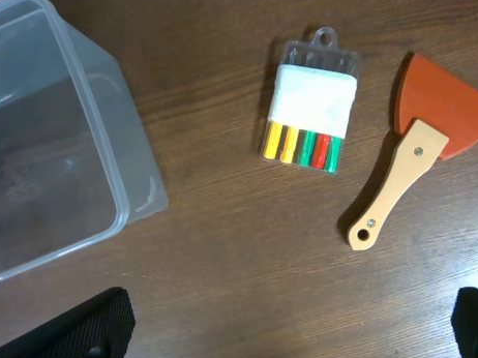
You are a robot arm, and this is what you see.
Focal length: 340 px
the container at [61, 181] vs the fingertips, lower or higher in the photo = higher
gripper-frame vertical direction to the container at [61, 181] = down
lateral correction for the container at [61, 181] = left
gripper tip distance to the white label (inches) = 9.2
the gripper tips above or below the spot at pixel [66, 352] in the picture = above
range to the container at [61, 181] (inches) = 13.5
